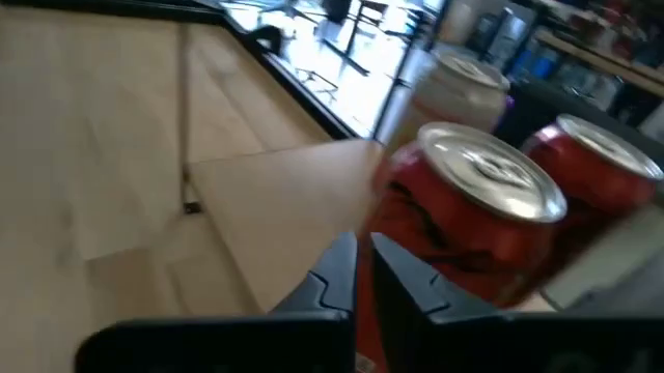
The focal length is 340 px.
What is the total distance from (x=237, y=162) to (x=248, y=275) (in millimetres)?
111

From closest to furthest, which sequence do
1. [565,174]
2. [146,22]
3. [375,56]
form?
1. [565,174]
2. [146,22]
3. [375,56]

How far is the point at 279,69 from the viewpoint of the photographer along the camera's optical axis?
0.522 metres

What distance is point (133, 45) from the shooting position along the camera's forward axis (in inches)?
18.79

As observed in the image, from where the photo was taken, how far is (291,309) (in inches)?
2.32

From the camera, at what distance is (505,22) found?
3.520m

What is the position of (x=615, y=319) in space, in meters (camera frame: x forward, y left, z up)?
(0.035, -0.029, -0.014)

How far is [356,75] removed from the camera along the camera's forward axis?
312.4 cm

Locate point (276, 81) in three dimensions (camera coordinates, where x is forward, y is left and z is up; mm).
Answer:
(521, 96, 164)

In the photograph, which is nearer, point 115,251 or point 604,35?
point 115,251

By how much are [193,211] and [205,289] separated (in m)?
0.075

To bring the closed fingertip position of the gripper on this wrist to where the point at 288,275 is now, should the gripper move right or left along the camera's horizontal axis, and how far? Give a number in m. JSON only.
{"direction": "left", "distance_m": 0.042}

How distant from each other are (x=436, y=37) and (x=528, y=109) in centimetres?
268.1

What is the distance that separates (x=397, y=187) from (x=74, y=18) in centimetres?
59.2

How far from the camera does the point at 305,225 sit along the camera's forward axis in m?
0.252

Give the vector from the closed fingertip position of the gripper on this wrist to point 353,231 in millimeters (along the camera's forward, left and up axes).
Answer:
(152, -1, -16)

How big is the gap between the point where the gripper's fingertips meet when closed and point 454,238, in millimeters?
37

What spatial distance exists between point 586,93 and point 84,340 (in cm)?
377.4

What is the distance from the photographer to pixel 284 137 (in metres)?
0.412

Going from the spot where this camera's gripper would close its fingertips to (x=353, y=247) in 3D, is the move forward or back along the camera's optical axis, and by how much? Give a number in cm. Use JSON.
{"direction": "back", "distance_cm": 2.0}

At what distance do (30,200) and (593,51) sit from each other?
10.340 ft

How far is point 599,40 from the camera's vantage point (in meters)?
2.537

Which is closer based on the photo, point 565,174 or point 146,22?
point 565,174

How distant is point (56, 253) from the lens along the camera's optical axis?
22.5 centimetres

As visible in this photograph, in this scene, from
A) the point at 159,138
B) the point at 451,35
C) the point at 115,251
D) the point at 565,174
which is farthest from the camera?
the point at 451,35

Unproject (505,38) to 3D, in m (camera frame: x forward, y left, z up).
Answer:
(3.654, -1.823, 1.624)

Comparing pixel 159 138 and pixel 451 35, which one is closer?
pixel 159 138
